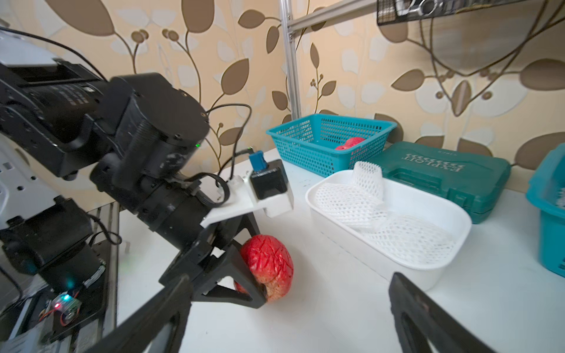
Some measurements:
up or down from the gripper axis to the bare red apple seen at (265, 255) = Down.
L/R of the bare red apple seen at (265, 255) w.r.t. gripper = Left.
